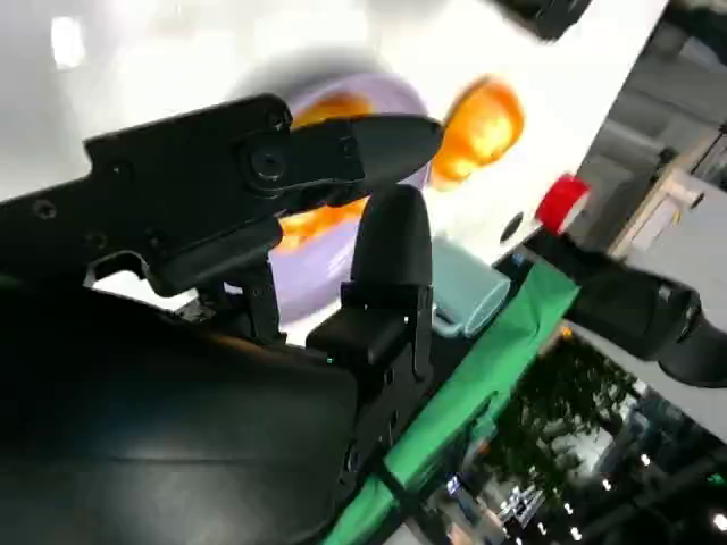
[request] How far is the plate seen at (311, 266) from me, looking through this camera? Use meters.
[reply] About 0.35 m.
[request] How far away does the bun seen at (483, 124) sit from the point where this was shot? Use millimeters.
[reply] About 367 mm.
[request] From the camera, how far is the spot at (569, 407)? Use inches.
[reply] About 143 in.
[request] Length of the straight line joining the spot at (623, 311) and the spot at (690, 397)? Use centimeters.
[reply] About 145 cm.
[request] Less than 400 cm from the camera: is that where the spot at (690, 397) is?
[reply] Yep.
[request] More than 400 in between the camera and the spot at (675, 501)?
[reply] Nope.
